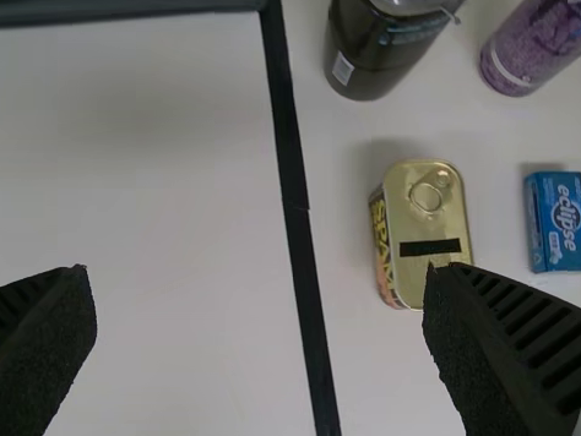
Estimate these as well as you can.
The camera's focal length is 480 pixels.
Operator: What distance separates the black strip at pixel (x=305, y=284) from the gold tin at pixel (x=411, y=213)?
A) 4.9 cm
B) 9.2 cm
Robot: B
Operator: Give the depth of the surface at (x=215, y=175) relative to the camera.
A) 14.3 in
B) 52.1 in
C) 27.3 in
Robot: A
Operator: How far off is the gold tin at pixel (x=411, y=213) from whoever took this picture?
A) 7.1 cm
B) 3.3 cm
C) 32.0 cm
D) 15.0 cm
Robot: C
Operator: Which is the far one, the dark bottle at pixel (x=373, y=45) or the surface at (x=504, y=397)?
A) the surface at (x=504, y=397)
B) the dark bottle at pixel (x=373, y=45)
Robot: B
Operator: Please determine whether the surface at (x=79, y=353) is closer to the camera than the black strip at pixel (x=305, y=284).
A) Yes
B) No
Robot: A
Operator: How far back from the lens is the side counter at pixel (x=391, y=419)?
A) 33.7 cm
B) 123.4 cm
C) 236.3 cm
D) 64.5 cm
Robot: A
